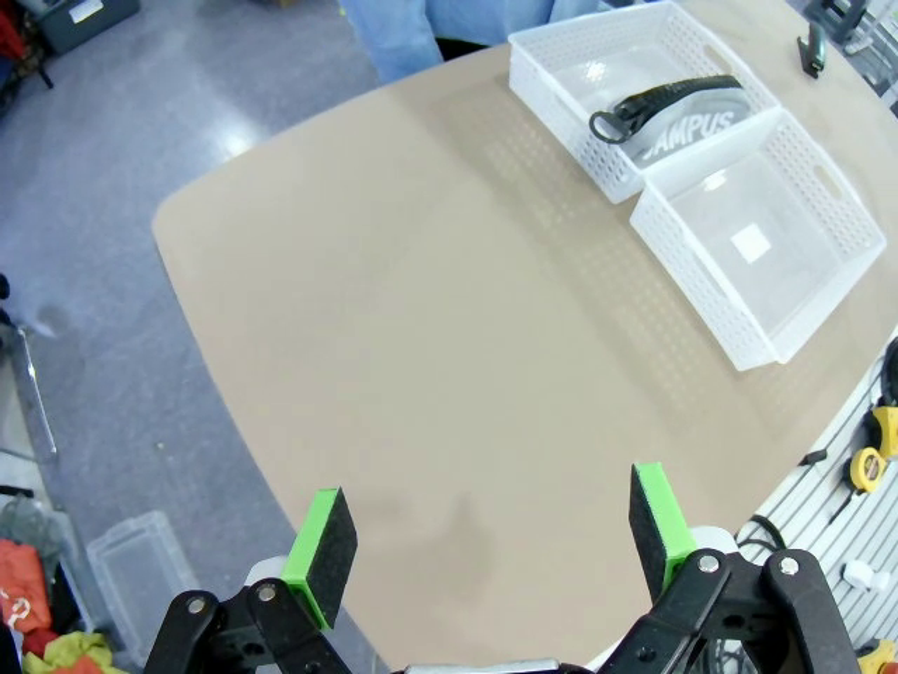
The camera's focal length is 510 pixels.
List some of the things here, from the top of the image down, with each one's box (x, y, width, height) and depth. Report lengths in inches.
1. white plastic basket: [509, 3, 268, 201]; 21.9 in
2. black clamp: [797, 21, 29, 58]; 24.1 in
3. white plastic basket: [631, 110, 254, 261]; 20.2 in
4. yellow tape measure: [849, 447, 38, 46]; 21.4 in
5. clear plastic container: [87, 511, 111, 155]; 44.2 in

